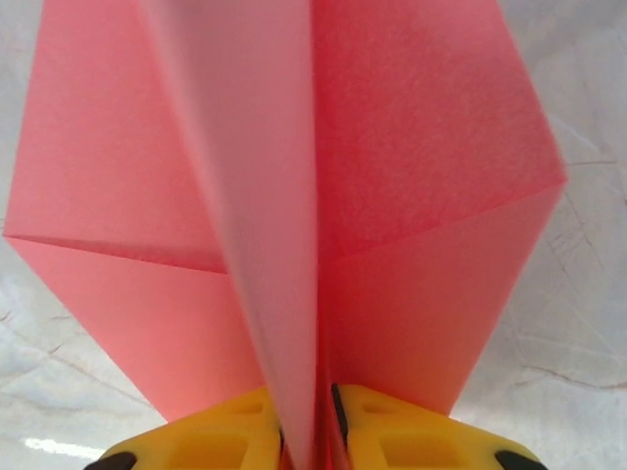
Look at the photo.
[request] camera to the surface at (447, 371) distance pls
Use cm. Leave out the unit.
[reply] 9.4
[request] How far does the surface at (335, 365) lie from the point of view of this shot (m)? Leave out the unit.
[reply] 0.089
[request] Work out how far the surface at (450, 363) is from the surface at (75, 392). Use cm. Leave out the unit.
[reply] 9.5
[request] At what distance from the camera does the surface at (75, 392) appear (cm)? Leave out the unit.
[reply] 11.2
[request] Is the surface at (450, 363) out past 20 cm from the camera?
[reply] no
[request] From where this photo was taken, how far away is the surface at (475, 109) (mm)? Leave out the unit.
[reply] 83
